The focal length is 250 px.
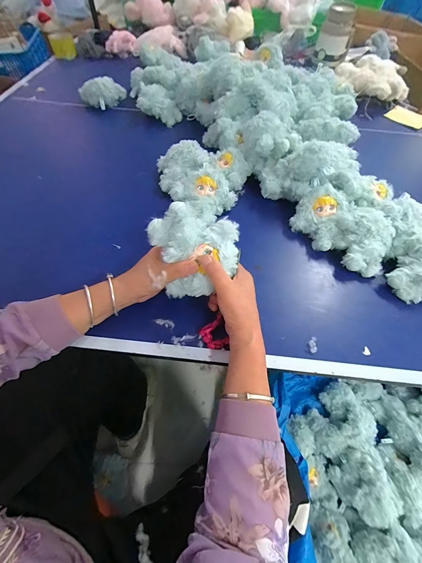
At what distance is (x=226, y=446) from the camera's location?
282 mm

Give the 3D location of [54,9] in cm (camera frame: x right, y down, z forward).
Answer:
(-96.3, -166.9, 152.7)

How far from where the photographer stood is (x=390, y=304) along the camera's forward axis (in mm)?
441

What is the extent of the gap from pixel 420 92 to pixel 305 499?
1523 mm

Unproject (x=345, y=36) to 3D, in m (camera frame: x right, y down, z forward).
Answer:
(0.431, -0.784, 0.797)

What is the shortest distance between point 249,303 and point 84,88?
82.2 centimetres

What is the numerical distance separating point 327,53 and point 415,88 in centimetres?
51.9

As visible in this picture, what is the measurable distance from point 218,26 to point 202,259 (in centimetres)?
131.9

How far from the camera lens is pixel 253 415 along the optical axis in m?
0.294

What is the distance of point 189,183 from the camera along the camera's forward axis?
50.4cm

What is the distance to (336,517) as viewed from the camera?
0.648 m

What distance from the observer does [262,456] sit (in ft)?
0.882

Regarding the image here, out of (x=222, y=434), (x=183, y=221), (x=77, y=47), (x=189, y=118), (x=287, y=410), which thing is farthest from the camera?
(x=77, y=47)

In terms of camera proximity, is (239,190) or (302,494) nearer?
(302,494)

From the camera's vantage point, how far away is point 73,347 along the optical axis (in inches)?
14.72

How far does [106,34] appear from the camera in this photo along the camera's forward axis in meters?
0.928

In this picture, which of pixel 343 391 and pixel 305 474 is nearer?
pixel 305 474

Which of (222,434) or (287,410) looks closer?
(222,434)

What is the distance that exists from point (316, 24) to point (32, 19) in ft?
5.744

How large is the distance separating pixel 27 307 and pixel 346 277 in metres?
0.525

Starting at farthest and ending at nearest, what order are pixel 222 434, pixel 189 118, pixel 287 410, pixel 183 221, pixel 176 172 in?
1. pixel 189 118
2. pixel 287 410
3. pixel 176 172
4. pixel 183 221
5. pixel 222 434

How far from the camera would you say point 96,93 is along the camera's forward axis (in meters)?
0.749

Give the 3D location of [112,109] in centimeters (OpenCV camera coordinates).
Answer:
(-30.9, -53.8, 77.7)
